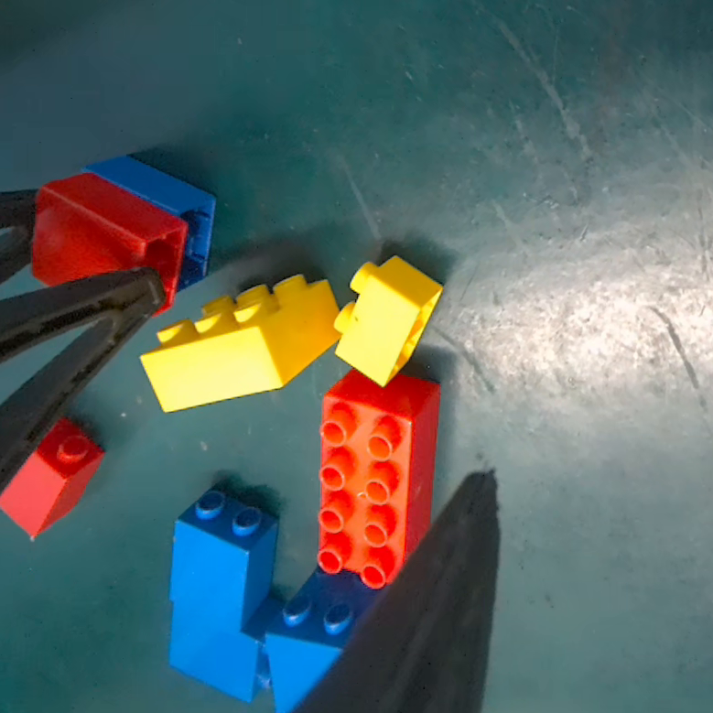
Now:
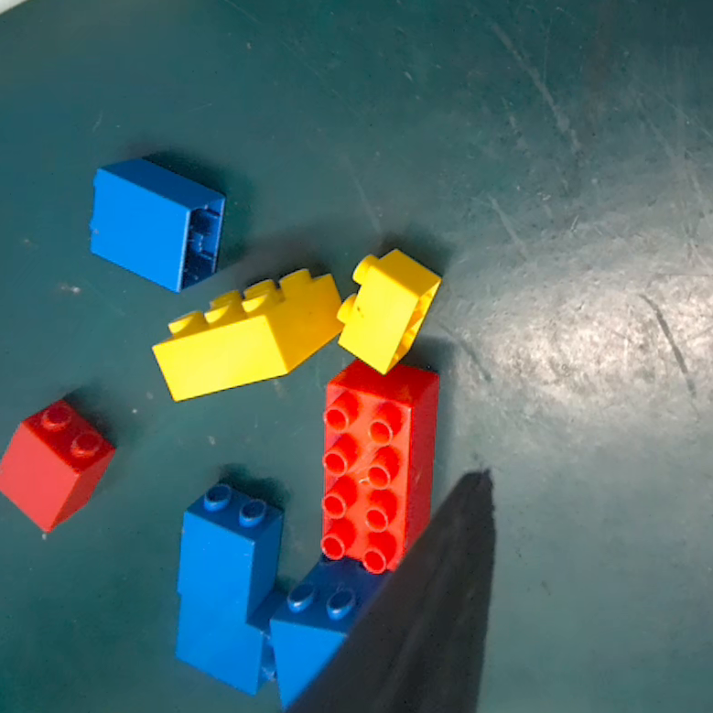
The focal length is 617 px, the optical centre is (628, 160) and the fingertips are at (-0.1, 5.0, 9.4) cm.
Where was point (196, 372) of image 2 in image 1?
[186, 384]
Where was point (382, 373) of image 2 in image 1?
[380, 385]
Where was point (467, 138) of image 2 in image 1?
[471, 142]
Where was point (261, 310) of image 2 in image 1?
[254, 321]
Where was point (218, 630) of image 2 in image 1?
[211, 637]
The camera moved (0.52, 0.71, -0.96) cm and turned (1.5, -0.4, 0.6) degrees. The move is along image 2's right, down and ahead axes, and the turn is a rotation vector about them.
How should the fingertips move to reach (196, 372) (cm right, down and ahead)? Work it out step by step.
Same point in image 1: (186, 384)
Lens distortion: small
Corrected for the turn = (186, 384) rotated by (-1.5, 0.4, -0.6) degrees = (191, 406)
Parallax in y = 406 − 372 = 34 px
Pixels from centre = 406 − 160 = 246 px
Depth = (focal length × move down − pixels from centre × move ahead) ÷ parallax = (617 × 0.71 − 246 × (-0.96)) ÷ 34 = (438.07 − (-236.16)) ÷ 34 = 674.23 ÷ 34 = 19.8 cm
Right of the camera ≈ -13.9 cm
Down from the camera ≈ 6.4 cm
From the fingertips = (right, down, depth) − fingertips = (-13.9, 6.4, 19.8) − (-0.1, 5.0, 9.4) = (-13.8, 1.4, 10.4) cm
If I closed now, would that point be between the fingertips? no
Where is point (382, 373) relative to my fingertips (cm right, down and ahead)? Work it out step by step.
Same point in image 1: (380, 385)
Lens distortion: small
Corrected for the turn = (380, 385) rotated by (-1.5, 0.4, -0.6) degrees = (385, 405)
Parallax in y = 405 − 373 = 32 px
Pixels from centre = 405 − 160 = 245 px
Depth = (focal length × move down − pixels from centre × move ahead) ÷ parallax = (617 × 0.71 − 245 × (-0.96)) ÷ 32 = (438.07 − (-235.2)) ÷ 32 = 673.27 ÷ 32 = 21.0 cm
Right of the camera ≈ -8.4 cm
Down from the camera ≈ 6.8 cm
From the fingertips = (right, down, depth) − fingertips = (-8.4, 6.8, 21.0) − (-0.1, 5.0, 9.4) = (-8.3, 1.8, 11.6) cm
If I closed now, would that point be between the fingertips? no
